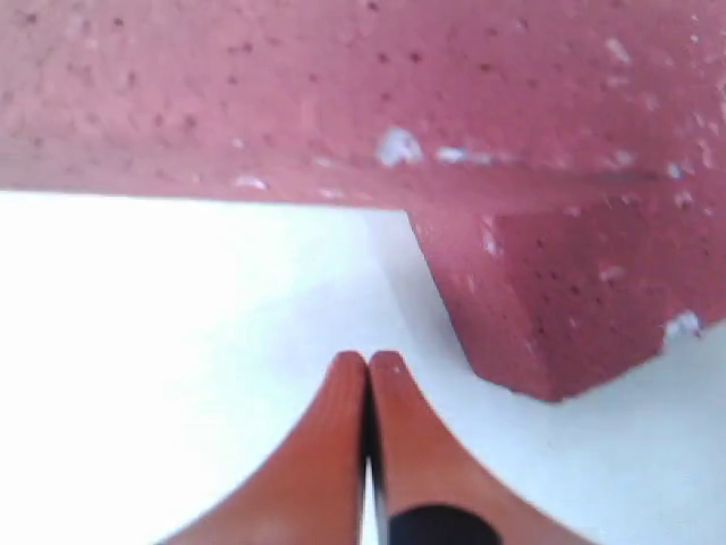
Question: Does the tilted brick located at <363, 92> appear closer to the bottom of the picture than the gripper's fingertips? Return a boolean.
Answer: False

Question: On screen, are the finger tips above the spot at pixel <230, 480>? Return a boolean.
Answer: True

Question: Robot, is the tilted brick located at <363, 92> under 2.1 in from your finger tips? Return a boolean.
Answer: False

